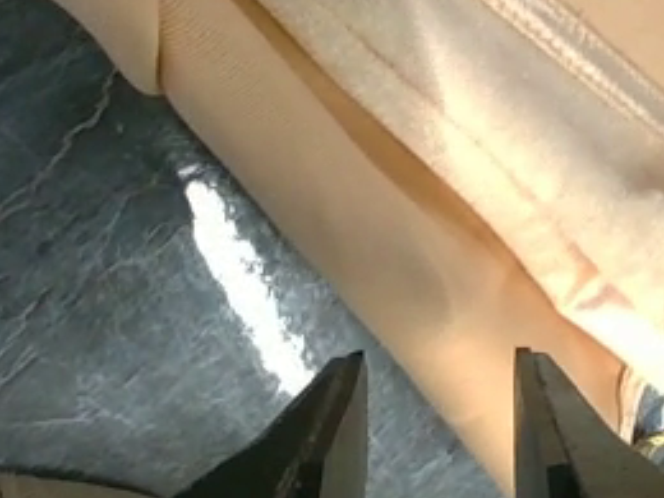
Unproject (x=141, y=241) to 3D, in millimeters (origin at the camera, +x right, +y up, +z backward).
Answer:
(-27, 1, -148)

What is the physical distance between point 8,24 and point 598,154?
0.340 feet

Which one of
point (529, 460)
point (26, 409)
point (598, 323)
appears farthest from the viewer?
point (598, 323)

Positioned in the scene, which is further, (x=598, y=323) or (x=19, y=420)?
(x=598, y=323)

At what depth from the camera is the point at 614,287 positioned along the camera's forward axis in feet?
0.66

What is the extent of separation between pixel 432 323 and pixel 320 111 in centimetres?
4.9

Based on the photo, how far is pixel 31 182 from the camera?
0.13 m

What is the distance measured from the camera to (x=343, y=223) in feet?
0.52

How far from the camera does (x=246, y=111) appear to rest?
0.457ft

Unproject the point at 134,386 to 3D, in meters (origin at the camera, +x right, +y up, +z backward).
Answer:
(-0.031, -0.022, -0.162)

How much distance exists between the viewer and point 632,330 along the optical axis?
0.696 feet

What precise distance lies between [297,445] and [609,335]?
124 mm

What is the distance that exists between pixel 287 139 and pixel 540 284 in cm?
7.1

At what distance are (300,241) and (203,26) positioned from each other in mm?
42

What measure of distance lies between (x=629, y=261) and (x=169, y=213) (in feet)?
0.31

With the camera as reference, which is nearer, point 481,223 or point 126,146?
point 126,146

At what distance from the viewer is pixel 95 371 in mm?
156

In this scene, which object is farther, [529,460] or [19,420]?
[19,420]

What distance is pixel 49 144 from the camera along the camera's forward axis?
130 millimetres

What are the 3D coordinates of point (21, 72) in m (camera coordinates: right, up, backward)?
(-0.036, 0.021, -0.123)

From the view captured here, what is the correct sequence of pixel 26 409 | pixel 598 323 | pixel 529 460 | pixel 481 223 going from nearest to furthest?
pixel 529 460 → pixel 26 409 → pixel 481 223 → pixel 598 323

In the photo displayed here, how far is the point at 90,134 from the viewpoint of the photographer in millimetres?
133

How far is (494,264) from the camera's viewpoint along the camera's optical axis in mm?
181
